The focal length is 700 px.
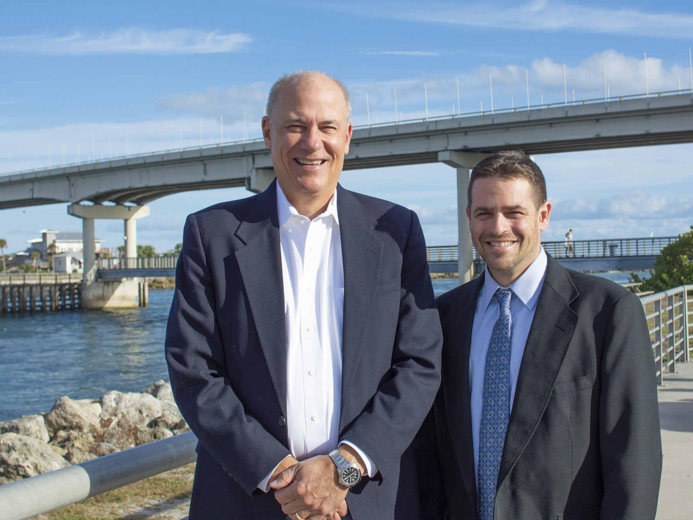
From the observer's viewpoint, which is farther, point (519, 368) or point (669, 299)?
point (669, 299)

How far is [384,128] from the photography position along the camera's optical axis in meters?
38.4

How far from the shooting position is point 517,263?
107 inches

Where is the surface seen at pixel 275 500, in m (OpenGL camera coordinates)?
(-0.24, -0.82, -2.40)

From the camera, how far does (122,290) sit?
212 feet

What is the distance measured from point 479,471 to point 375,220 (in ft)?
3.37

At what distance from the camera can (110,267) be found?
6476 cm

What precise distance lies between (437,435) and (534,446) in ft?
1.40

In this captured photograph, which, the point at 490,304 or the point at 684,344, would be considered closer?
the point at 490,304

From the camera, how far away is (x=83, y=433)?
462 inches

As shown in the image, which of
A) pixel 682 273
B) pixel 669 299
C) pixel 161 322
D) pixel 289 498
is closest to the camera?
pixel 289 498

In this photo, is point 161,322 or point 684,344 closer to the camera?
point 684,344

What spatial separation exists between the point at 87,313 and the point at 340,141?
62.1 m

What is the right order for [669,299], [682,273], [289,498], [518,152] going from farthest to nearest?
[682,273] > [669,299] > [518,152] > [289,498]

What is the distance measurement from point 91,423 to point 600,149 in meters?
33.0

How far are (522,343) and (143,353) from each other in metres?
32.2

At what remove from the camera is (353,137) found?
39.0 m

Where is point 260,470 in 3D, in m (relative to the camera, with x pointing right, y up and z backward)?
(-0.28, -0.68, -2.28)

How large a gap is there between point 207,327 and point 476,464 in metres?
1.13

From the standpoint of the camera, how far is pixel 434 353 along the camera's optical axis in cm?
256

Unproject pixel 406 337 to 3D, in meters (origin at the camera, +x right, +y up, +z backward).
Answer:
(0.22, -0.28, -2.54)

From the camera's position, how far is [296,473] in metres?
2.30

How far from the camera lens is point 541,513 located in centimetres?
248
